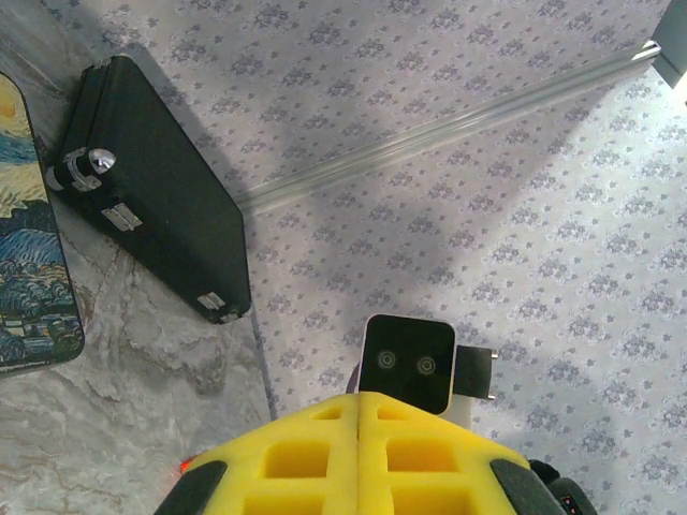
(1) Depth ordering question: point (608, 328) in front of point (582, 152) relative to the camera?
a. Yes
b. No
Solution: a. Yes
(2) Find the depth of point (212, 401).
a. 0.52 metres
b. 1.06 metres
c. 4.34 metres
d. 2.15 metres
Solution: a. 0.52 metres
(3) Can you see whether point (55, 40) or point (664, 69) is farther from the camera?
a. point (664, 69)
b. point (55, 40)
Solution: a. point (664, 69)
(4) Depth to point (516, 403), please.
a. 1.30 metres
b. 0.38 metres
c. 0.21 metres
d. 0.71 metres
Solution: d. 0.71 metres
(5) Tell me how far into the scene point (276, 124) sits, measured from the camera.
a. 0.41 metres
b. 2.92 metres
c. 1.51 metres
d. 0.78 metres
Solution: d. 0.78 metres
